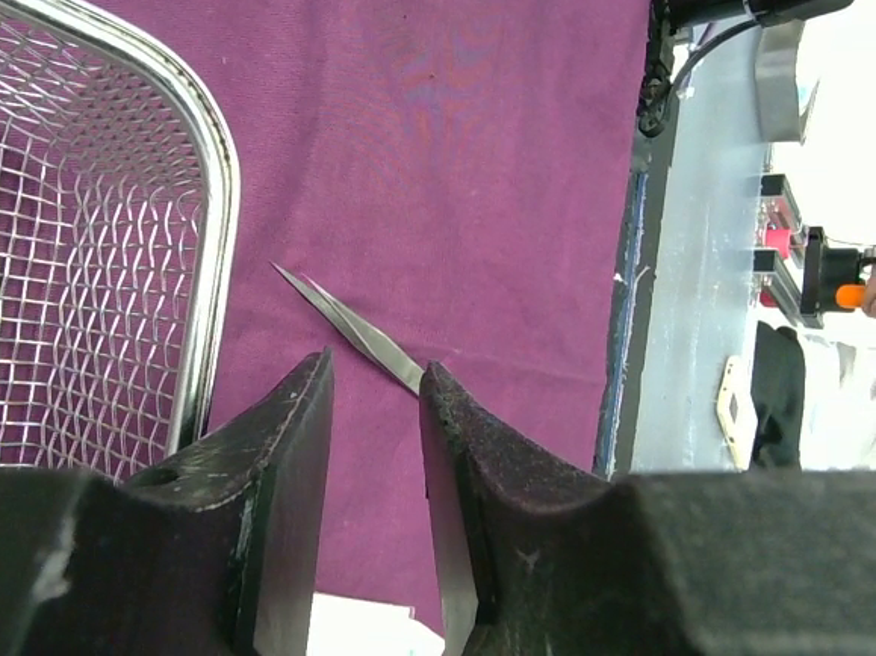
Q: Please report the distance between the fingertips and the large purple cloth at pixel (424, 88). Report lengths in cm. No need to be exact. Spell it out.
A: fifteen centimetres
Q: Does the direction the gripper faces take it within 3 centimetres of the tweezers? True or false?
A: false
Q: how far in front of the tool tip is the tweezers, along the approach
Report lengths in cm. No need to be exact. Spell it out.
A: six centimetres
